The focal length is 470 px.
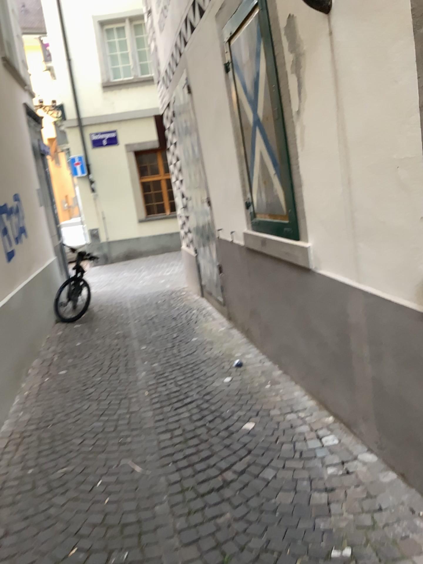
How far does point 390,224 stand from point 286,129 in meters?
1.07

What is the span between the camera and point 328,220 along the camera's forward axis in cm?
244

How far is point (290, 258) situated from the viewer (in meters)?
3.07

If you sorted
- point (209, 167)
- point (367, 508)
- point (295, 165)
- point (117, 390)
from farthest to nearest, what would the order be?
point (209, 167), point (117, 390), point (295, 165), point (367, 508)

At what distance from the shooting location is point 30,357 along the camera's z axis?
4566 millimetres

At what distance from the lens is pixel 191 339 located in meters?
4.94

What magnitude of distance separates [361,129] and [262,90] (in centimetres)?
116

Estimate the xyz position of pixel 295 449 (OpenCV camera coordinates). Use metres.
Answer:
(0.45, 0.92, 2.58)

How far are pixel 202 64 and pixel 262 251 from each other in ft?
6.29

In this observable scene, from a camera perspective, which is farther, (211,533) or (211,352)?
(211,352)

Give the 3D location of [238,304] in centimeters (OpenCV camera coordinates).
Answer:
(26, 24, 472)

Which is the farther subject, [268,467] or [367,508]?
[268,467]

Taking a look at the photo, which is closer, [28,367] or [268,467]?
[268,467]

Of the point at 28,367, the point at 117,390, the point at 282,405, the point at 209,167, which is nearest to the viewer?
the point at 282,405

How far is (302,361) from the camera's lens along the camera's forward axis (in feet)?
10.5

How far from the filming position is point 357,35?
1.85 m

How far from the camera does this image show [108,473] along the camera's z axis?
2633 mm

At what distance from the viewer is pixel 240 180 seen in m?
3.75

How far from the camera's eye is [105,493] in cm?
245

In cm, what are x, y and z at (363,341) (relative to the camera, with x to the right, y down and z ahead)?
(73, 29, 228)

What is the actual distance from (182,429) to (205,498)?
0.74m

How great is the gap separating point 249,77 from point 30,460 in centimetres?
278

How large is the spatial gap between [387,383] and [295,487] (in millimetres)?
677
